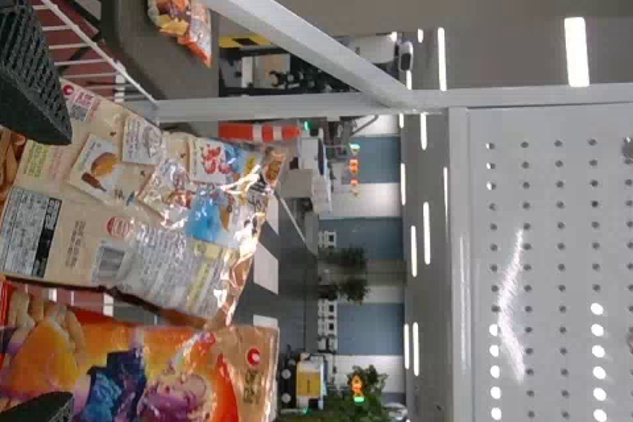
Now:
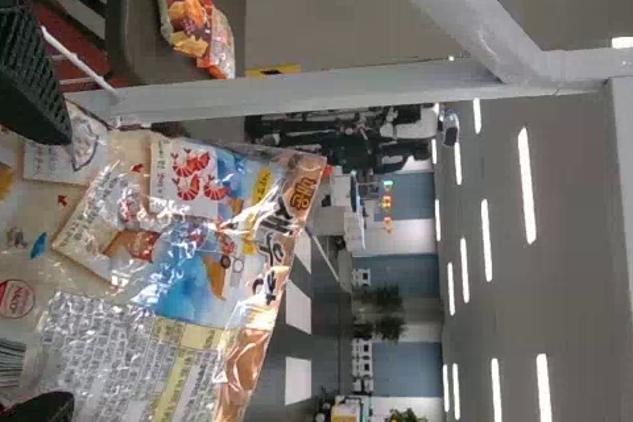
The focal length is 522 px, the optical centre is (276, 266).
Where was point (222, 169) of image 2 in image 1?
[227, 156]
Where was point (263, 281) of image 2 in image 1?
[250, 221]
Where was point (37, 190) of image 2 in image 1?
[129, 168]
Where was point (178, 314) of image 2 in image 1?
[204, 238]
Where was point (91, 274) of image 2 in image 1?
[158, 215]
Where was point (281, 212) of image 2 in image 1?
[261, 181]
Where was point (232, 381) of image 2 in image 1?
[232, 280]
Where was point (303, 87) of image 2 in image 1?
[275, 105]
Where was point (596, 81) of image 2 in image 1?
[441, 108]
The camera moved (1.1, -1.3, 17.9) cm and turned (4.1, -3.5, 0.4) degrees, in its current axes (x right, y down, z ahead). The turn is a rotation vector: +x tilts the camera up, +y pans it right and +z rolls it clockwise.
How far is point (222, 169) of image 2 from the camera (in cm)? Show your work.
In image 1: (227, 156)
Lens distortion: small
With the camera's turn undone = (227, 156) rotated by (-4.1, 3.5, -0.4) degrees = (259, 195)
Disparity in x = 259 - 222 = 37 px
Pixels from centre = 259 - 276 = -17 px
Depth = (focal length * move right - pixels from centre * move ahead) / disparity = (522 * 1.1 - (-17) * 17.9) / 37 = (574.2 - (-304.3)) / 37 = 878.5 / 37 = 23.7 cm
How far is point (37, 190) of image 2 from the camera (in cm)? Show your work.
In image 1: (129, 168)
Lens distortion: small
With the camera's turn undone = (129, 168) rotated by (-4.1, 3.5, -0.4) degrees = (164, 208)
Disparity in x = 164 - 37 = 127 px
Pixels from centre = 164 - 276 = -112 px
Depth = (focal length * move right - pixels from centre * move ahead) / disparity = (522 * 1.1 - (-112) * 17.9) / 127 = (574.2 - (-2004.8)) / 127 = 2579 / 127 = 20.3 cm
